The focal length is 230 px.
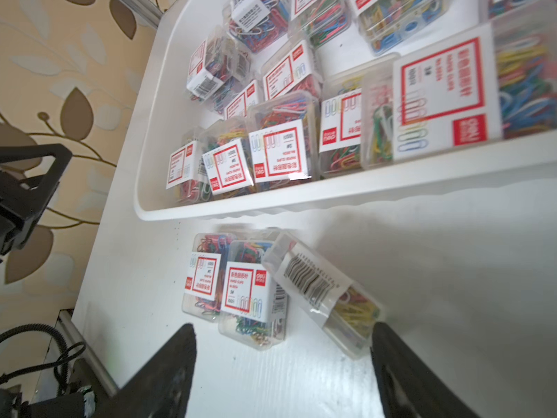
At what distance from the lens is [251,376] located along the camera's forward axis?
7.22 inches

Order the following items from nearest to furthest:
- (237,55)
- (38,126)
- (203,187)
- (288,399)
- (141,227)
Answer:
(288,399), (203,187), (237,55), (141,227), (38,126)

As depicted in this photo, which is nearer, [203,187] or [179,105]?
[203,187]

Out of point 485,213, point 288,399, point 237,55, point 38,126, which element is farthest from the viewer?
point 38,126

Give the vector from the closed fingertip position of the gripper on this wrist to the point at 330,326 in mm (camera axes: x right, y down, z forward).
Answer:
(26, 10, 31)

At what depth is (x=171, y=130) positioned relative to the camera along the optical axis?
271mm

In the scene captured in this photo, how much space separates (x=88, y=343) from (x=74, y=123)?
46.9 cm

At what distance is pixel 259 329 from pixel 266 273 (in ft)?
0.114

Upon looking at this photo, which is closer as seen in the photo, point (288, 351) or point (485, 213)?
point (485, 213)

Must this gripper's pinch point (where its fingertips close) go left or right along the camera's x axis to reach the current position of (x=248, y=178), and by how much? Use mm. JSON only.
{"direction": "left", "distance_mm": 25}

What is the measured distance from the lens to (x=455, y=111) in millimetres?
88

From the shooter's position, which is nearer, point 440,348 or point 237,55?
point 440,348

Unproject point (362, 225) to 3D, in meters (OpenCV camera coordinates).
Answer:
(0.056, 0.010, 0.155)

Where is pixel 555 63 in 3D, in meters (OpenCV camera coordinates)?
(0.095, -0.046, 0.077)

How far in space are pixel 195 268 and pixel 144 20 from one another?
79.8 cm

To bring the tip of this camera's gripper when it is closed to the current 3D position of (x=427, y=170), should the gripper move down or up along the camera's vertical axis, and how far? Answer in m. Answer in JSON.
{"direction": "up", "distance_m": 0.061}

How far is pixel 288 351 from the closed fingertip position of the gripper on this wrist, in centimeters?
8.7

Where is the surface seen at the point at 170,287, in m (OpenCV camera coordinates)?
(-0.129, 0.088, 0.285)

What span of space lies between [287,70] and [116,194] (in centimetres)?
48.3

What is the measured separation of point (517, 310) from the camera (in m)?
0.104

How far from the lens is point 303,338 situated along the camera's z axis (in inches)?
6.49

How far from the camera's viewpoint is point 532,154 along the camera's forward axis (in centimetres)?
6.0

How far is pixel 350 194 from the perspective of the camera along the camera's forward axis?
0.091 m

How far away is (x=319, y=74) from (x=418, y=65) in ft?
0.311

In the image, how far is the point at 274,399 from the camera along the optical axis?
0.167 metres

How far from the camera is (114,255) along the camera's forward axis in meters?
0.424
